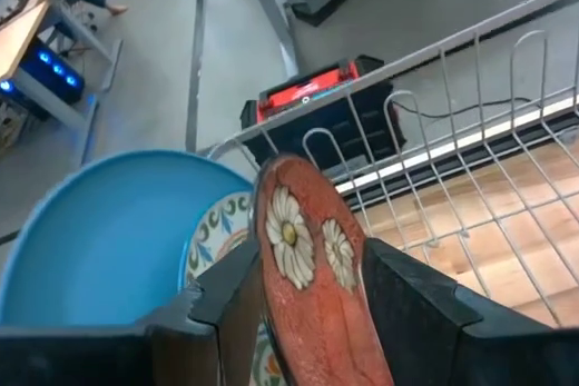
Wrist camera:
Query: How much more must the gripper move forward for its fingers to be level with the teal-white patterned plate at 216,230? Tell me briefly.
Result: 12.6 cm forward.
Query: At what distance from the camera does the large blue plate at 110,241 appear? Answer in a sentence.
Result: The depth is 21.3 cm.
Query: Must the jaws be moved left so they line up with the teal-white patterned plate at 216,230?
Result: yes
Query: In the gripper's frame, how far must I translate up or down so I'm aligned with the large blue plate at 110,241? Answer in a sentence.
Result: It's 4.7 cm down in the gripper's frame.
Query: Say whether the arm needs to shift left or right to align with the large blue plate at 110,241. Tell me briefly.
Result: Hmm, left.
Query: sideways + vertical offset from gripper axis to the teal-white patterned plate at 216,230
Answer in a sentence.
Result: Move 5.4 cm left and 5.6 cm down.
